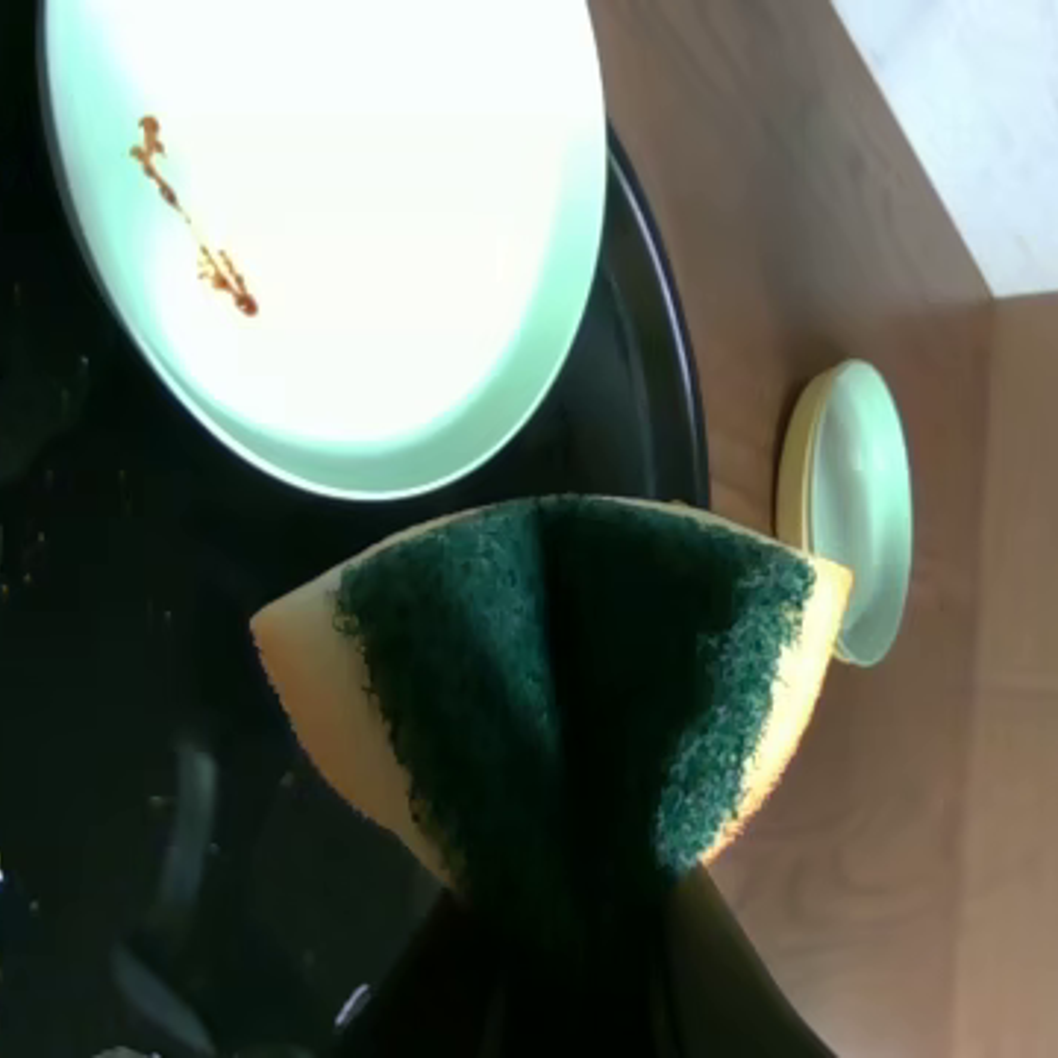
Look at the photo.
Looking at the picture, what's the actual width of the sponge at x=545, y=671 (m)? Roughly 0.037 meters.
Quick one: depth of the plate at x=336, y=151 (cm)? Approximately 25.8 centimeters.
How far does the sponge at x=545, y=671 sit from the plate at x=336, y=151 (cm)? That's roughly 22.1 centimeters.
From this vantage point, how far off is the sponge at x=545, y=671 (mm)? Around 80 millimeters.
